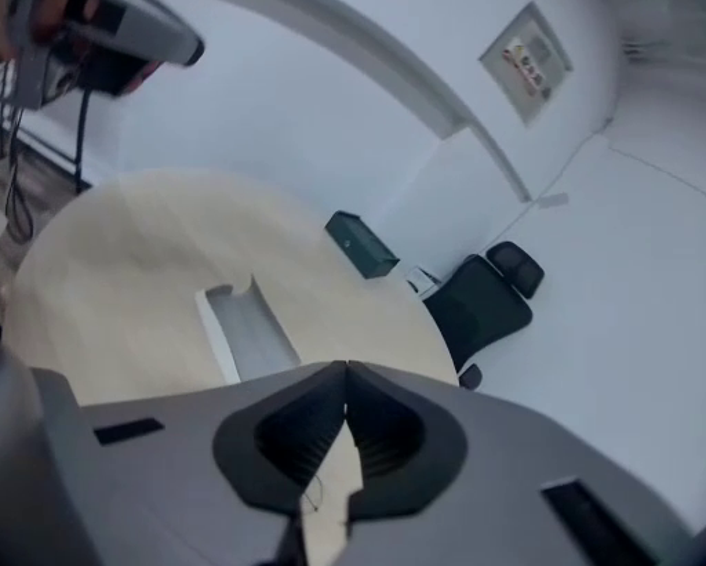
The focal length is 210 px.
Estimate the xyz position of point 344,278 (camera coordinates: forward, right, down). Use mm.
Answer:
(558, -24, -13)

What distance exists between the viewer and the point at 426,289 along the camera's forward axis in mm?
1294

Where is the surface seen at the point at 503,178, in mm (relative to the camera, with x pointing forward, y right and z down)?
(928, 848, -555)

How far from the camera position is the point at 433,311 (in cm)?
121.6

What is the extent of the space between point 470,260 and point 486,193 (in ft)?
1.300

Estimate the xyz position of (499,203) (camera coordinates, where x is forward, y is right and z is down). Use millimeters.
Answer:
(1026, 867, -444)

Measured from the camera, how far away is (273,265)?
42.2 centimetres

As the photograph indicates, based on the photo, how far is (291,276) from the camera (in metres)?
0.433

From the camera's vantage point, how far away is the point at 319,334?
37.4 centimetres

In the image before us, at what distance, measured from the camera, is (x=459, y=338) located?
3.559 feet

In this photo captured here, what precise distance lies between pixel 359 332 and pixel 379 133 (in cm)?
91.6

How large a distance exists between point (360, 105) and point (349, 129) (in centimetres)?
12.1

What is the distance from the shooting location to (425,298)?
4.186 ft

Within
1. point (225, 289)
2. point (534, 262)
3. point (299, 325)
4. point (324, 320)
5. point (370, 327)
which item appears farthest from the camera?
point (534, 262)

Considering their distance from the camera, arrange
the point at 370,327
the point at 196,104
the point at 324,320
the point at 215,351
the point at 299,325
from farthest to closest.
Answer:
1. the point at 196,104
2. the point at 370,327
3. the point at 324,320
4. the point at 299,325
5. the point at 215,351

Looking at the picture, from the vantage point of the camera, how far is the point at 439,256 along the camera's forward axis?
1.244m

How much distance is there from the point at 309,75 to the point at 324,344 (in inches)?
40.99

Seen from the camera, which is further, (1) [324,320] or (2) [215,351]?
(1) [324,320]

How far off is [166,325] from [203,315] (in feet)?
0.169

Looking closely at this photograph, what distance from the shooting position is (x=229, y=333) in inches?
10.49

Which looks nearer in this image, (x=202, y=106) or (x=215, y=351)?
(x=215, y=351)

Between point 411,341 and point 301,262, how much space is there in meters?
0.350
